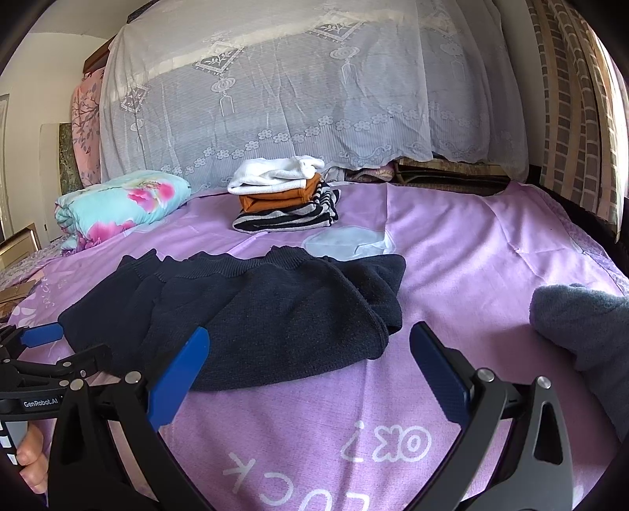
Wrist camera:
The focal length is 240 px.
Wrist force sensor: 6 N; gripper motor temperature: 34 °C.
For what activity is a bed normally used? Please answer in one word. Sleeping
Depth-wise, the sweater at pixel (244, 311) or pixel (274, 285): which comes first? the sweater at pixel (244, 311)
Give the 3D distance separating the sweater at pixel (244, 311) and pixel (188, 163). 0.856 meters
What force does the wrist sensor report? The wrist sensor reports a force of 6 N.
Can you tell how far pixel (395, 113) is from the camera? 0.624 meters
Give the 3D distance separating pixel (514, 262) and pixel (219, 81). 1.017 meters
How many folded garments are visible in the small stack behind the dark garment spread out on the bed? There are three folded garments in the stack.
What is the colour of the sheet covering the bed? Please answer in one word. Purple
